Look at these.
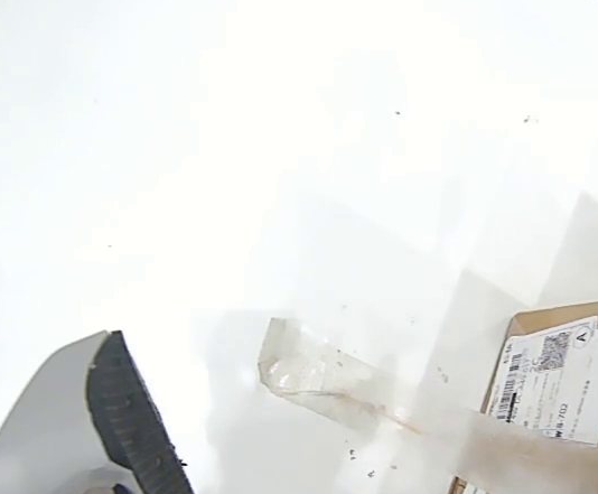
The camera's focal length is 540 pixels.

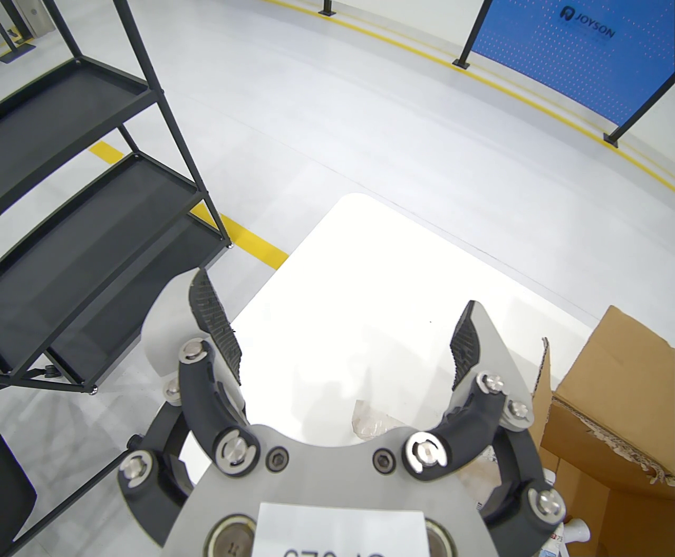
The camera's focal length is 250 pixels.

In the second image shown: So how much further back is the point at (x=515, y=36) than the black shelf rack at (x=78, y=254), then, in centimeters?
97.4 cm
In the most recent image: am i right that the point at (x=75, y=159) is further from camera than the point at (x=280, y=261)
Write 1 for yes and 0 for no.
1
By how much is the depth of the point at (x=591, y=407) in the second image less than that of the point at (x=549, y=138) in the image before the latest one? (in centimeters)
18.6 cm
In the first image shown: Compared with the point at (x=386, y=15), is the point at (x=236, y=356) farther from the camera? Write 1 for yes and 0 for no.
0
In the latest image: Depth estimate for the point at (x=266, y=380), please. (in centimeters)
39.1 cm
